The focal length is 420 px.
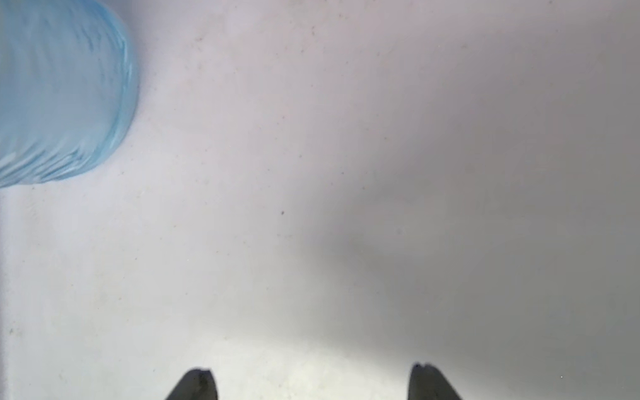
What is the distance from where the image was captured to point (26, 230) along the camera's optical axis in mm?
167

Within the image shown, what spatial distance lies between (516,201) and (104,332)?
14.7 centimetres

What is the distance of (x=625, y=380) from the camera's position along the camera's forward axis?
12.2 cm

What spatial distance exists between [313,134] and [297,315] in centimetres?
5.5

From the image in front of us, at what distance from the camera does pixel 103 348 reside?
0.530ft

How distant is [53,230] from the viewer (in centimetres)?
16.3

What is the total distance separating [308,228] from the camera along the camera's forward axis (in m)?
0.139

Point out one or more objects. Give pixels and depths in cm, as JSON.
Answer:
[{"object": "lavender tray", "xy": [504, 99], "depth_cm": 12.2}]

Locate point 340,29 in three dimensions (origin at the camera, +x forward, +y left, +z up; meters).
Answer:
(0.131, -0.007, 0.052)

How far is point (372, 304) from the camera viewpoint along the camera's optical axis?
136 mm

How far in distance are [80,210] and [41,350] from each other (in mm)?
54

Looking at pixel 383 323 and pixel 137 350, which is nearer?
pixel 383 323

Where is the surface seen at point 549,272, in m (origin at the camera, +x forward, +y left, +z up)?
(0.123, -0.064, -0.018)

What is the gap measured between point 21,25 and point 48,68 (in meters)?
0.012

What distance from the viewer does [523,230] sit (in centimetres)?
12.4

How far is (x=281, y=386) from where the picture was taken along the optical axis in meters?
0.146
